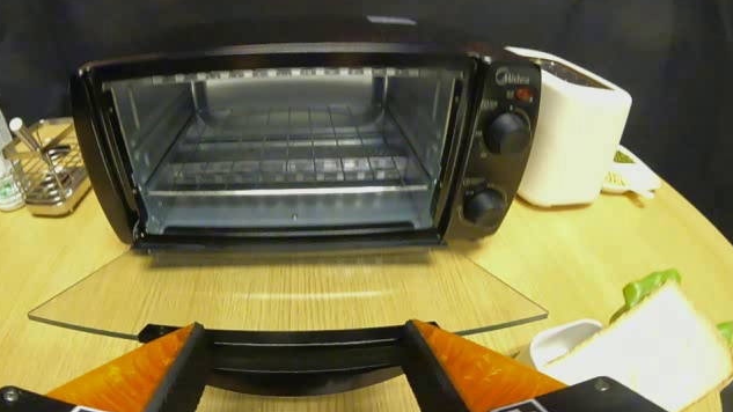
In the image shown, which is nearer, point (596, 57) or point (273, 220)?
point (273, 220)

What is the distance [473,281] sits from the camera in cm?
31.0

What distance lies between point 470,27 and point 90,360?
0.800 m

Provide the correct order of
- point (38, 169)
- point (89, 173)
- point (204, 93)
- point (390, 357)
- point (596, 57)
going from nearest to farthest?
point (390, 357), point (89, 173), point (38, 169), point (204, 93), point (596, 57)

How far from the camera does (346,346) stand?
0.499 ft

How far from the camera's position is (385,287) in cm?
29.8

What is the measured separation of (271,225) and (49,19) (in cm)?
75.7

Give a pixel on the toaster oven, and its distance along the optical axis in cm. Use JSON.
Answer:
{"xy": [288, 145], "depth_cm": 40.5}

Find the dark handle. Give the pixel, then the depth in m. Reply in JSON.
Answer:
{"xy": [306, 352], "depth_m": 0.148}

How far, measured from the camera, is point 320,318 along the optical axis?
265 millimetres

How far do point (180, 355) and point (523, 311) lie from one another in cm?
26.0

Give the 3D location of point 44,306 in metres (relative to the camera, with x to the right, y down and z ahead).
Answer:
(-0.261, 0.106, 0.222)

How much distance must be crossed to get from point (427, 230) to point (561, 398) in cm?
23.8

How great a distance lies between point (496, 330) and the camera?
266 millimetres

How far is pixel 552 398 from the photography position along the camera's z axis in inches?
3.11

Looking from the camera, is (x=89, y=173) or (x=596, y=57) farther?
(x=596, y=57)

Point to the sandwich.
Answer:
(647,346)

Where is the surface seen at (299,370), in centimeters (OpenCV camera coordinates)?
(-2.4, 7.8, 14.0)

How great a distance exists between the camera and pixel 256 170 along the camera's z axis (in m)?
0.355

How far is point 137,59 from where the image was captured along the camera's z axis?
189 millimetres
